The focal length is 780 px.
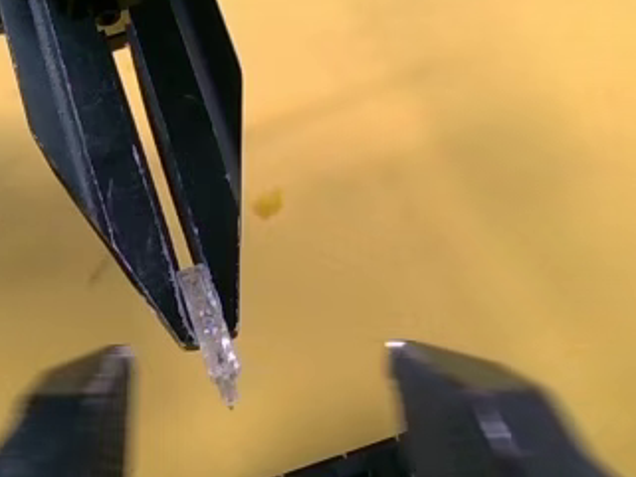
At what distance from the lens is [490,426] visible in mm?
75

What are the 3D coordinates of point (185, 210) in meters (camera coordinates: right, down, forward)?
(-0.020, -0.004, 0.117)

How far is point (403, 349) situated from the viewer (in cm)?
9.9

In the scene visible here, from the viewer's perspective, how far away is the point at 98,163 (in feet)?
0.365

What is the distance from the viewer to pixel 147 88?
0.412 ft

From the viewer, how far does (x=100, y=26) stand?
0.126 meters

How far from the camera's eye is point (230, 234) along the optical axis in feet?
0.378

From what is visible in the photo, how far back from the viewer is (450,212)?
10.09 inches

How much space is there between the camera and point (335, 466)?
0.630 ft

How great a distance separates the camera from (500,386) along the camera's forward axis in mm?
81

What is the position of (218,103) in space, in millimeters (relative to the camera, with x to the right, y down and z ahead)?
(-16, -21, 124)

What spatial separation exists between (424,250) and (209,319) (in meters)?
0.157

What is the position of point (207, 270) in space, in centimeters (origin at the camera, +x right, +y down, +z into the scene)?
(-1.5, 0.4, 10.2)
